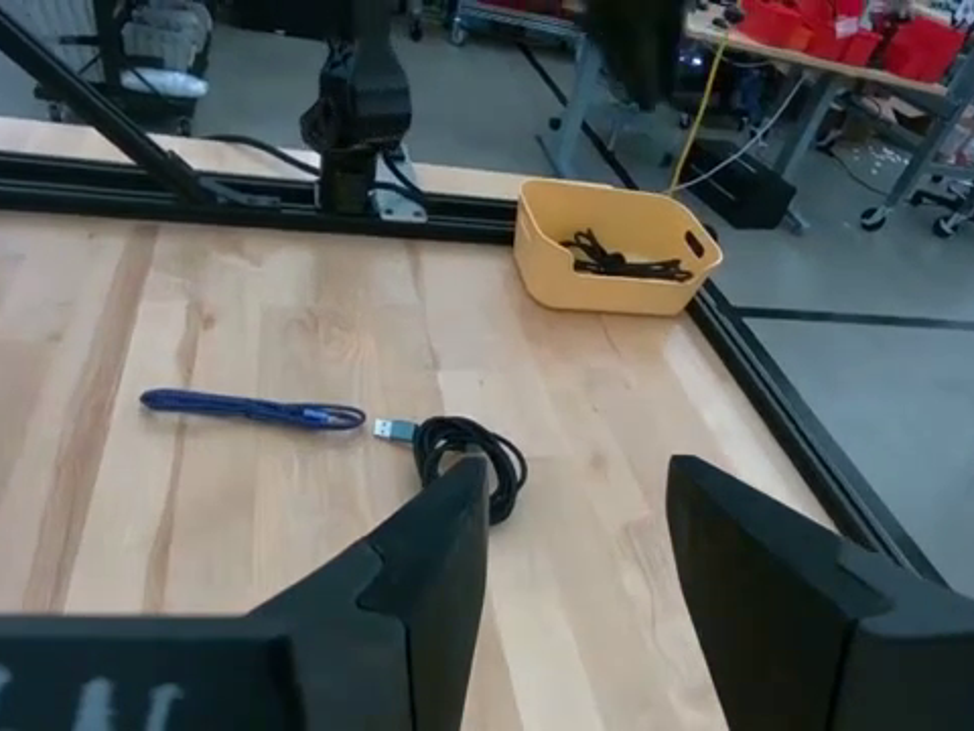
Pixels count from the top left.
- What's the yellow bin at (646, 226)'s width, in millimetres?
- ~208 mm
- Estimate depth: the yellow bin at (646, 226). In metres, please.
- ~0.739 m
